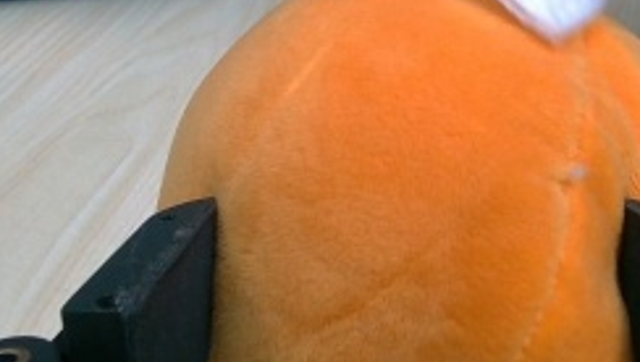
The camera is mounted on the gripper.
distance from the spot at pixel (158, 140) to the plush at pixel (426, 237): 161 mm
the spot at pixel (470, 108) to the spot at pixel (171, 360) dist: 51 mm
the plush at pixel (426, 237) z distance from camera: 72 mm
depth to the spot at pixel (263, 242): 80 mm
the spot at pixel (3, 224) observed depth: 192 mm
